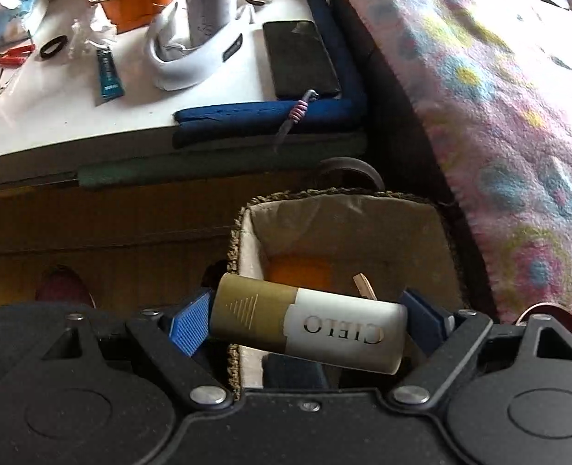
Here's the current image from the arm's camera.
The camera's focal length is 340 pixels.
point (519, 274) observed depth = 8.8 in
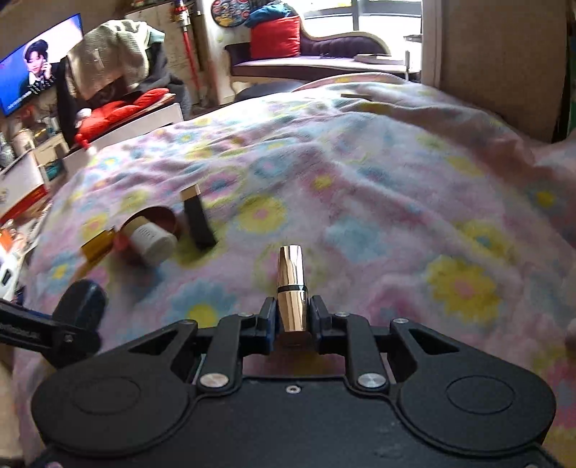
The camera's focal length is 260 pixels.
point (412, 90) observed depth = 21.6 in
